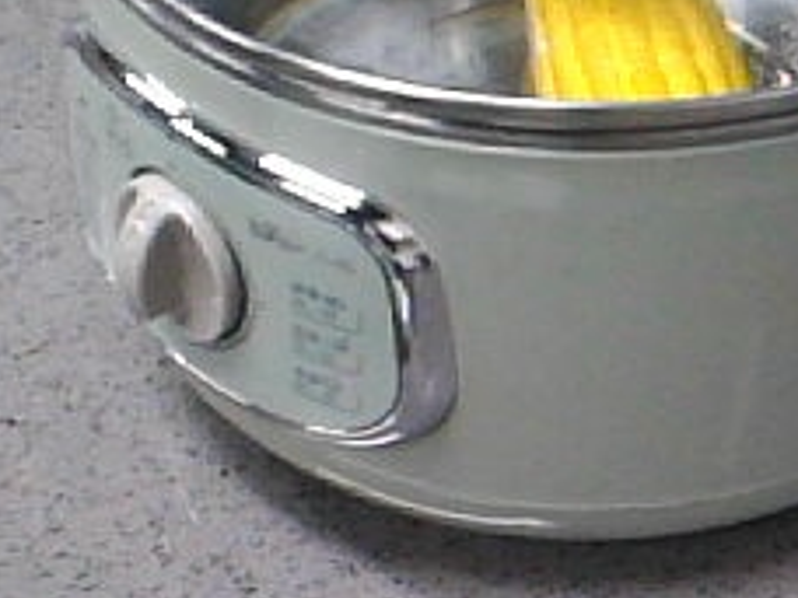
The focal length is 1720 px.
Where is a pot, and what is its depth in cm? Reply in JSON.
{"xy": [495, 305], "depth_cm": 34.1}
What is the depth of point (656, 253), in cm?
33.1
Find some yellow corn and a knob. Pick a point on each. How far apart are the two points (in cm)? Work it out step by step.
Yellow corn: pixel (628, 26), depth ≈ 40.7 cm
Knob: pixel (176, 271), depth ≈ 37.1 cm
Offset in the image plane ≈ 11.9 cm
Depth offset = 40.7 - 37.1 = 3.6 cm
Straight-line distance = √(offset in the image plane² + depth offset²) = √(11.9² + 3.6²) = 12.4 cm
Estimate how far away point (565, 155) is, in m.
0.316
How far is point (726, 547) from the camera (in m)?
0.420
